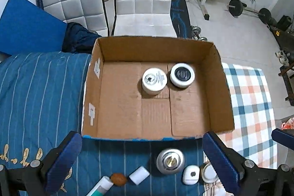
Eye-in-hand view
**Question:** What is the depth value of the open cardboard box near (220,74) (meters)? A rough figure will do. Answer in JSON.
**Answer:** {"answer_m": 0.35}

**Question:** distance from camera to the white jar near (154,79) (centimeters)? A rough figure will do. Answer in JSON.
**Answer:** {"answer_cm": 40}

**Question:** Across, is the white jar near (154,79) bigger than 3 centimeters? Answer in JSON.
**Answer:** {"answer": true}

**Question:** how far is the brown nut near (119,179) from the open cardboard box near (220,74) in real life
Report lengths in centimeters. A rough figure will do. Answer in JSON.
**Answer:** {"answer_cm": 37}

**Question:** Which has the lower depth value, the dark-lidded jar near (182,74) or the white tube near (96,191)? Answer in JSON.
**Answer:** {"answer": "white tube"}

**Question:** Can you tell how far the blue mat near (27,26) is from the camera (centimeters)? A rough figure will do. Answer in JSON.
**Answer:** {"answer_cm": 50}

